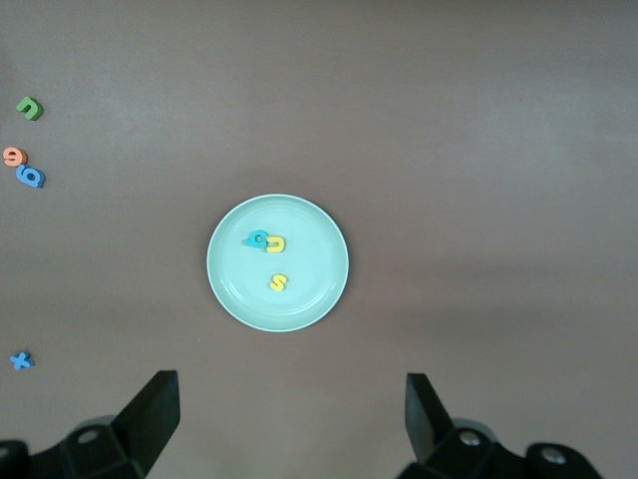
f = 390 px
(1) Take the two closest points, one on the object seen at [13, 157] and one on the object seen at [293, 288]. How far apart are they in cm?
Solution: 27.9 centimeters
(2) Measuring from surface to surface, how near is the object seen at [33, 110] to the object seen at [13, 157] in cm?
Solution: 4.3 centimeters
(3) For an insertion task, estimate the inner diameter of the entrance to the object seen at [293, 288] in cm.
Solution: 18.7 centimeters
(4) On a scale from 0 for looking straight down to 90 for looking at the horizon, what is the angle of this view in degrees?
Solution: 10°
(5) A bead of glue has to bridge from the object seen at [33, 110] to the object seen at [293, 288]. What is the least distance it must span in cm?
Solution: 28.2 centimeters
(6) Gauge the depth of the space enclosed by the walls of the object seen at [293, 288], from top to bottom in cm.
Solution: 1.7 centimeters
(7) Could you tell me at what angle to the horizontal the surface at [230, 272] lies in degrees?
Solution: 15°
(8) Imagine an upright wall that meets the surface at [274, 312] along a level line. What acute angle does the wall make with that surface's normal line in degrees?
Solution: 19°
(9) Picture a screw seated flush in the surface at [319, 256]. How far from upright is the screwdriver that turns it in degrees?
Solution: 6°
